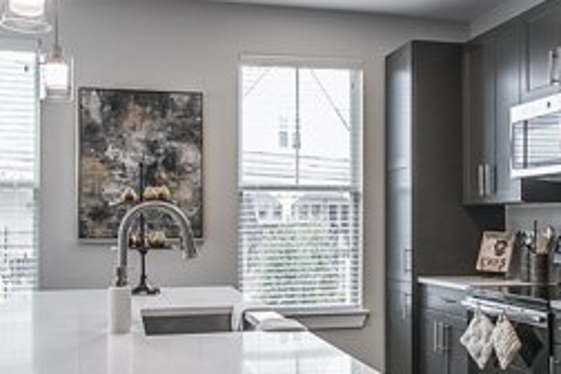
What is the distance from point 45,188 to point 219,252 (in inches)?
46.9

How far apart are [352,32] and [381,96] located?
502mm

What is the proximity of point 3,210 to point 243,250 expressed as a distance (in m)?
1.56

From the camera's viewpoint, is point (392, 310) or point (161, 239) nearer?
point (161, 239)

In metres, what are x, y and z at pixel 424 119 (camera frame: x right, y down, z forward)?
(0.95, -0.45, 4.86)

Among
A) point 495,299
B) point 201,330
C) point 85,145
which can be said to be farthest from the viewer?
point 85,145

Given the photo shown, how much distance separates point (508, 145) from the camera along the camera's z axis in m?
4.33

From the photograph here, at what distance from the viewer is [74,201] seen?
4.79 m

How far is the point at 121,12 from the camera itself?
4943 mm

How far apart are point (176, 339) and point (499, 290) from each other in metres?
2.27

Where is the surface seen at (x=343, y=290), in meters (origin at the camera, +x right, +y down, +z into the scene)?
(0.46, 0.74, 5.24)

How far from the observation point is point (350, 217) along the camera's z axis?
5.28m

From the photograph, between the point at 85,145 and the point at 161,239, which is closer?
the point at 161,239

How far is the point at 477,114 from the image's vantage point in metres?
4.75

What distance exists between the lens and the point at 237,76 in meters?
5.09

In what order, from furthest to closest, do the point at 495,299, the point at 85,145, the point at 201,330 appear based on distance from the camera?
the point at 85,145, the point at 495,299, the point at 201,330

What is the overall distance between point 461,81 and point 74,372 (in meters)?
3.85

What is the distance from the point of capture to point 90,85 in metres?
4.86

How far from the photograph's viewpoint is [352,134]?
530 centimetres

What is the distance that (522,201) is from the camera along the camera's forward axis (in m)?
4.21

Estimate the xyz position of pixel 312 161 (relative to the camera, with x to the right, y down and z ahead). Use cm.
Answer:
(23, -18, 522)

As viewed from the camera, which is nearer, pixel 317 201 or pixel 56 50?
pixel 56 50

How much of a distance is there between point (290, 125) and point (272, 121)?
0.13 meters
